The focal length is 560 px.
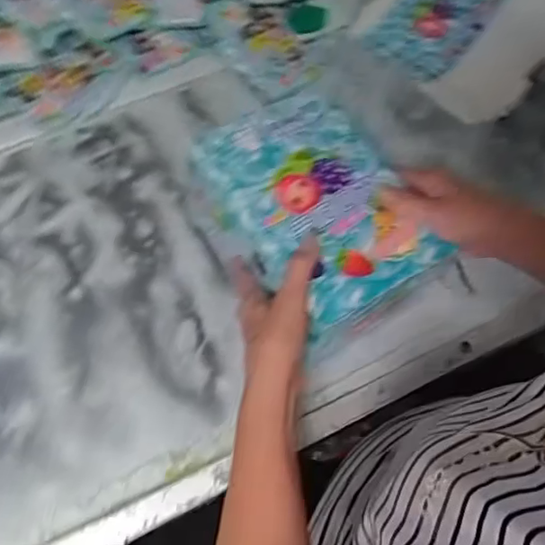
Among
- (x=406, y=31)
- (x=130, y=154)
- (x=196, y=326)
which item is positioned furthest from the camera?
(x=406, y=31)

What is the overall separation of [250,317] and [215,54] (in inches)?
15.25

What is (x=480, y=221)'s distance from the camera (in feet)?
1.579

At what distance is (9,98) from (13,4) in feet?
0.414

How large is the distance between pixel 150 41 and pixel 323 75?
0.715 ft

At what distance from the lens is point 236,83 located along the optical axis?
687 mm

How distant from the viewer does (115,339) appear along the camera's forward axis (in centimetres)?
56.4

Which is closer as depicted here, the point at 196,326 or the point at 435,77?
the point at 196,326

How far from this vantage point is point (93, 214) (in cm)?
61.4

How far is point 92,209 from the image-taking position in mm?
617

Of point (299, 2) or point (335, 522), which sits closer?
point (335, 522)

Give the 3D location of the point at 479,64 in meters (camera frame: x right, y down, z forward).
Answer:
(0.261, -0.262, 0.707)

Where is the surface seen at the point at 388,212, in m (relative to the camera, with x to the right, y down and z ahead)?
(0.102, -0.052, 0.492)

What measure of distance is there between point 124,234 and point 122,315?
0.091 meters

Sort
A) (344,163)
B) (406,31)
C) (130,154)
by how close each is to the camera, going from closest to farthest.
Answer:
(344,163)
(130,154)
(406,31)

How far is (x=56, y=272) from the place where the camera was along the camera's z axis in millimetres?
581

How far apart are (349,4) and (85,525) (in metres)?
0.677

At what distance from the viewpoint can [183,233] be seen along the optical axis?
59.2 cm

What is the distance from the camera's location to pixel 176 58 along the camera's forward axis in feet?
2.255

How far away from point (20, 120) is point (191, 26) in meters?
0.234

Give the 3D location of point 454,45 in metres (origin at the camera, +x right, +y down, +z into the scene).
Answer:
(0.232, -0.289, 0.715)

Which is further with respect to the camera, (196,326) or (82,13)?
(82,13)

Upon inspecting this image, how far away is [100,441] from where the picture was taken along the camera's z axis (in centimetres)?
51.8
